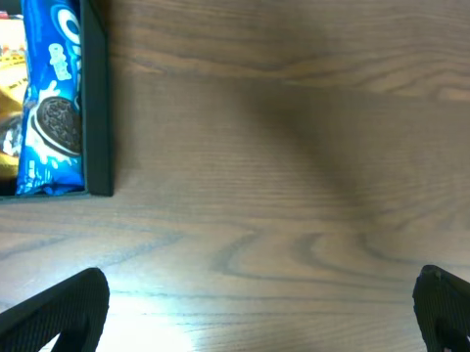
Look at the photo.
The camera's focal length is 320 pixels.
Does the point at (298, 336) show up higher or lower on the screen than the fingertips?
The point at (298, 336) is lower in the image.
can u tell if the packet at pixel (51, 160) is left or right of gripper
Left, judging by the image.
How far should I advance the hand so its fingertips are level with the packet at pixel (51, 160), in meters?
0.142 m along the approach axis.
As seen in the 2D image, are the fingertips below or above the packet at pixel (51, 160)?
The fingertips appear below the packet at pixel (51, 160) in the 2D image.
